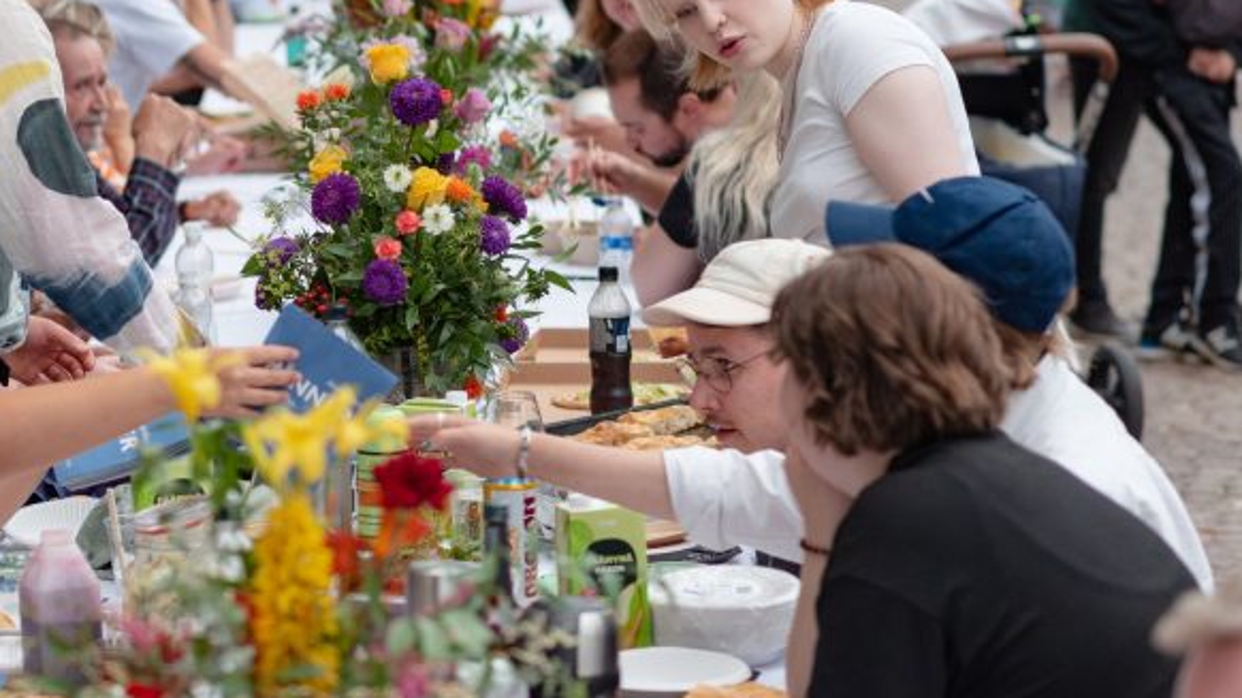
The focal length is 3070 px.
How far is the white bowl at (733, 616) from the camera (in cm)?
419.1
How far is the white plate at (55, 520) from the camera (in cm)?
483.6
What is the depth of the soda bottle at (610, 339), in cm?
545.7
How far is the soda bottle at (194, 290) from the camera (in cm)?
566.4
